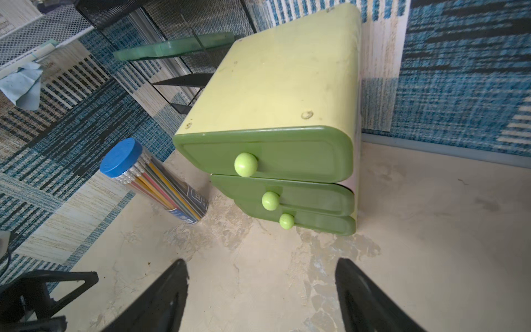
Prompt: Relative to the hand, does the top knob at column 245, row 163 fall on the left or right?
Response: left

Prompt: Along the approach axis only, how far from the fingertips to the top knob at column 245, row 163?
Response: 10 centimetres

